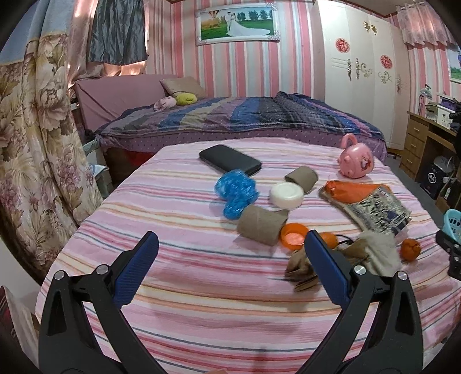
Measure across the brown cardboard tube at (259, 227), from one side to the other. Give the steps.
Actual size ≈ 4.1 cm
Opposite edges: (255, 240), (266, 209)
Size in the image = √((266 − 255)² + (240 − 209)²) = 33 px
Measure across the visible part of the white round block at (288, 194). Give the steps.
Actual size ≈ 5.8 cm
Opposite edges: (269, 192), (303, 197)
Size in the image = √((303 − 269)² + (197 − 192)²) = 34 px
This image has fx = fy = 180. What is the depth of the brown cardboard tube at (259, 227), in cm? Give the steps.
Distance from the camera = focal length × actual size ÷ size in the image = 180 × 4.1 ÷ 33 = 22.4 cm
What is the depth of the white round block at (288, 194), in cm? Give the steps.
Distance from the camera = focal length × actual size ÷ size in the image = 180 × 5.8 ÷ 34 = 30.7 cm
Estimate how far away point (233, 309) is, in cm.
14.3
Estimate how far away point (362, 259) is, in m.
0.140
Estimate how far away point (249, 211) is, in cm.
22.4
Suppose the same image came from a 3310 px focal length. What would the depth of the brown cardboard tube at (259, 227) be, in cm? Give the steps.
Distance from the camera = focal length × actual size ÷ size in the image = 3310 × 4.1 ÷ 33 = 411.2 cm
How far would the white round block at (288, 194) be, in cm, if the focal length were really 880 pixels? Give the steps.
Distance from the camera = focal length × actual size ÷ size in the image = 880 × 5.8 ÷ 34 = 150.1 cm
